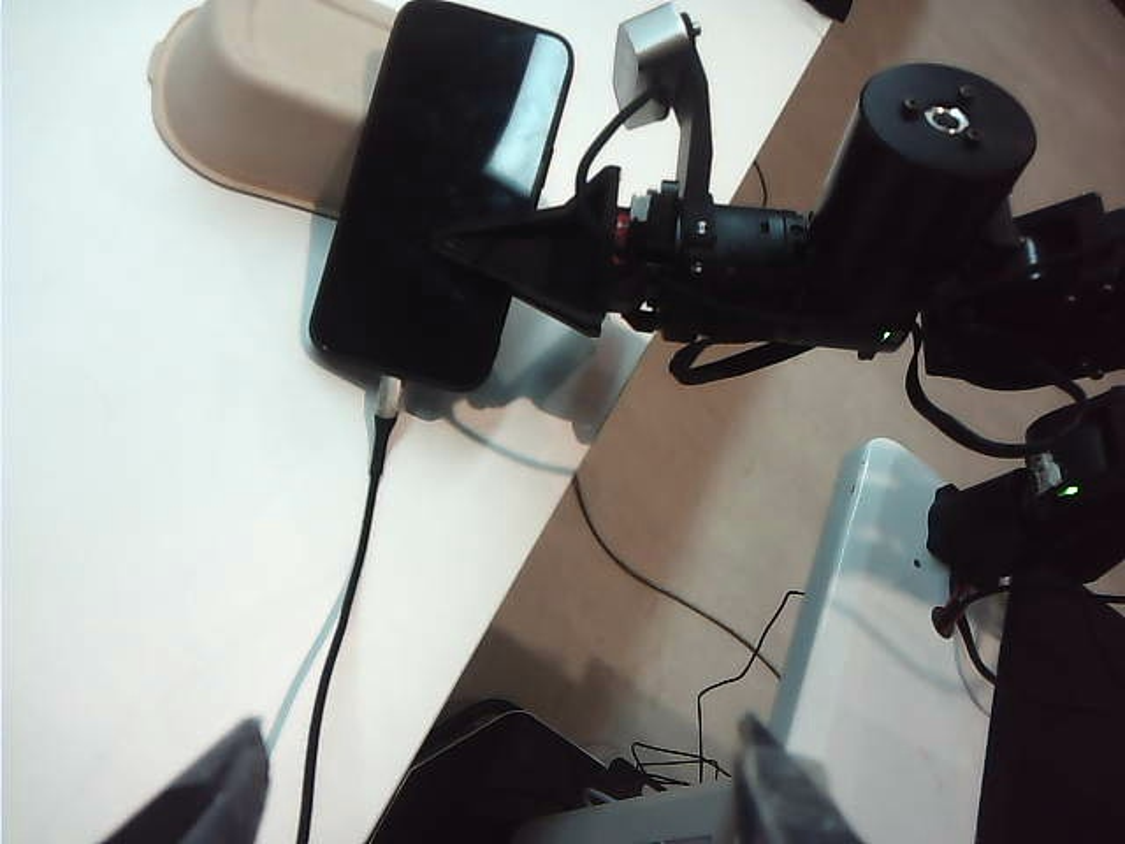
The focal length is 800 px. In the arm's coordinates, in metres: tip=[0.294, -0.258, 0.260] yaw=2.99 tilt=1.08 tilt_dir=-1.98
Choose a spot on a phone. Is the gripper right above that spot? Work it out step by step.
Phone: pixel (443, 192)
Where the gripper would land: (244, 826)
Gap right in the picture ≈ 0.022 m
Gap up in the picture ≈ 0.257 m
Picture right, in the arm's axes = (cos(yaw), sin(yaw)) = (cos(2.99), sin(2.99)) = (-0.989, 0.151)
Picture up, in the arm's axes = (-sin(yaw), cos(yaw)) = (-0.151, -0.989)
Move = gap right * picture right + gap up * picture up = 0.022 * (-0.989, 0.151) + 0.257 * (-0.151, -0.989) = (-0.061, -0.251) m
Target = tip + move = (0.294, -0.258) + (-0.061, -0.251) = (0.233, -0.509) m
Length of the move = sqrt((-0.061)^2 + (-0.251)^2) = 0.258 m
Lined up (within 0.02 m)? 0.258 >= 0.02, so no
